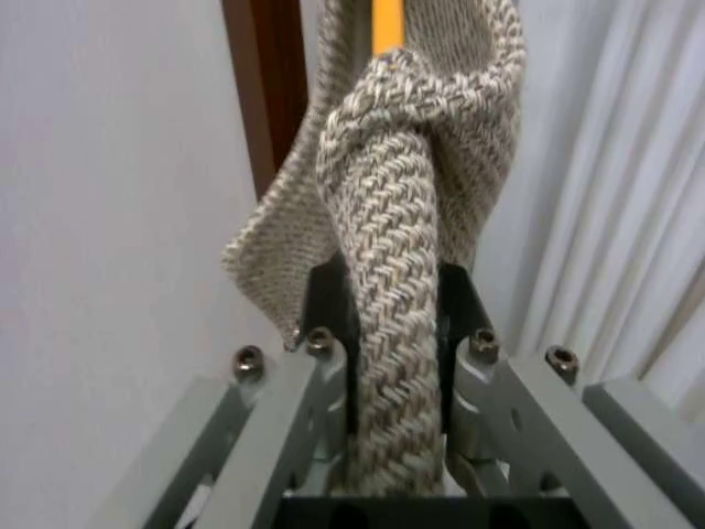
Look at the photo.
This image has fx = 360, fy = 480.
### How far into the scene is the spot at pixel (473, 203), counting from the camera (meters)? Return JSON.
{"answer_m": 0.126}

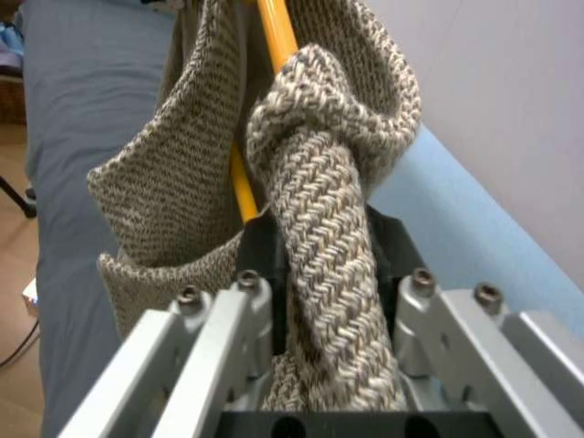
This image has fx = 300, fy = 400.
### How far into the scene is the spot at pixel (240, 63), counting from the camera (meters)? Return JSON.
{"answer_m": 0.141}

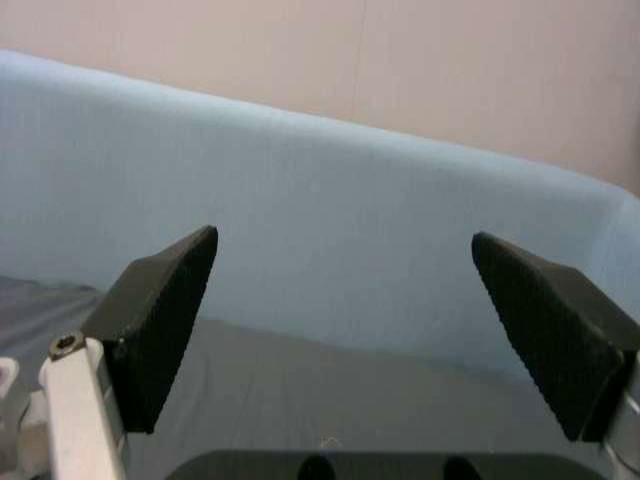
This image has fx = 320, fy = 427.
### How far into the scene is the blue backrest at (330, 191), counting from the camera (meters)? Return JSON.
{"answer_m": 0.435}

